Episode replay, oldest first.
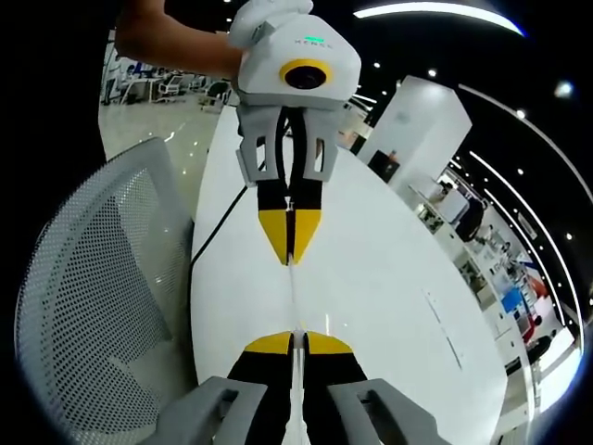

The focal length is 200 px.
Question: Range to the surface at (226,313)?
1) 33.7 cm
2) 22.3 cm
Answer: 2

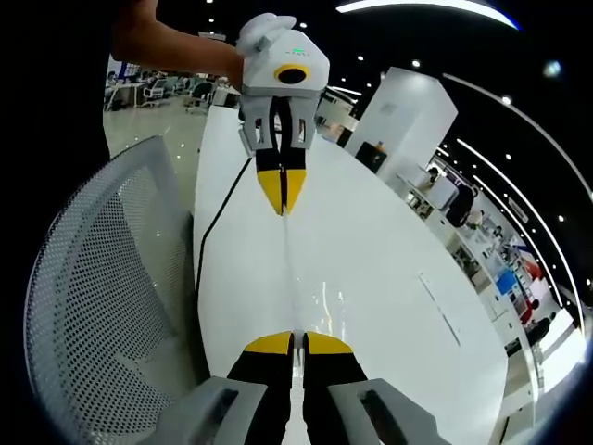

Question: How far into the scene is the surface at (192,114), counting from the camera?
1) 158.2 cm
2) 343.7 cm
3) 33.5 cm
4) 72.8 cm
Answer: 2

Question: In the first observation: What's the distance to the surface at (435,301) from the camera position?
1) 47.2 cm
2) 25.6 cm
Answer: 1

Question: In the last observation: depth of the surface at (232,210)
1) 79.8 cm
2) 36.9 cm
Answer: 2

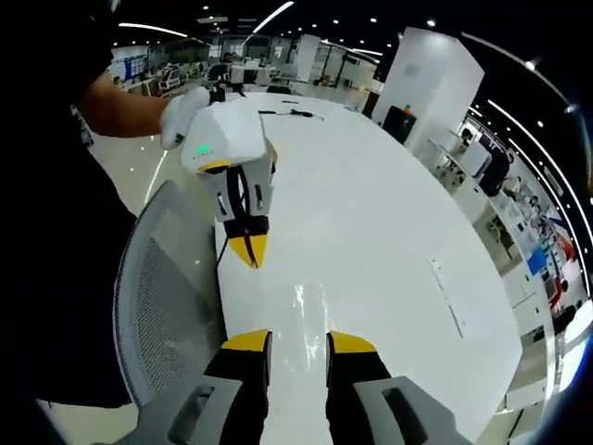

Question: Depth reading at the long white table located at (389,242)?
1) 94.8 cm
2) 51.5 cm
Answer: 2

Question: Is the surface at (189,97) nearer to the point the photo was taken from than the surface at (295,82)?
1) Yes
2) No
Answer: 1

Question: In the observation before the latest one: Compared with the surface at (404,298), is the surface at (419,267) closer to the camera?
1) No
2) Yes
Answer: 1

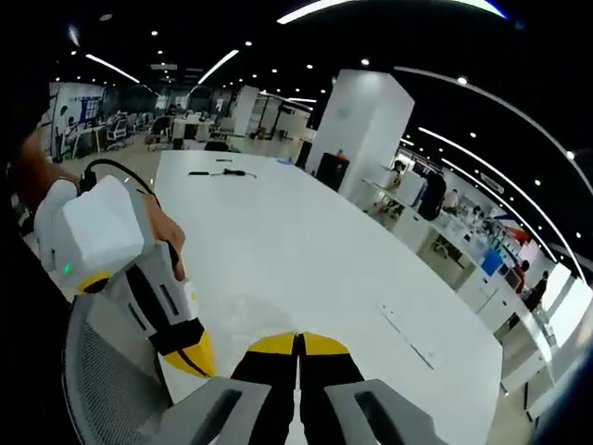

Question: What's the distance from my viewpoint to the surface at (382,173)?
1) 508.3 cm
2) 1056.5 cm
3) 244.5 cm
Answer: 3

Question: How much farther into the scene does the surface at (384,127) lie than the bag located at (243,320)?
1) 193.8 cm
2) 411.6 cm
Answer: 1

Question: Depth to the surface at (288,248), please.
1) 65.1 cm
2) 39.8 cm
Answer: 1

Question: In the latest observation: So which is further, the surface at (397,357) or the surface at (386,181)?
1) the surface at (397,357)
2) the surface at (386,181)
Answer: 2

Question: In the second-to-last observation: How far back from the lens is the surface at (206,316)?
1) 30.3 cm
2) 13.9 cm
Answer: 1

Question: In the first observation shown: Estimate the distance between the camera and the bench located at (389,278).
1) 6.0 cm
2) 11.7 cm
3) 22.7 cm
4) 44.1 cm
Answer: 4

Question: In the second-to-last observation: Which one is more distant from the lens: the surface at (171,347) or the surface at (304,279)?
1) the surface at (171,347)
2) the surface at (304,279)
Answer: 2

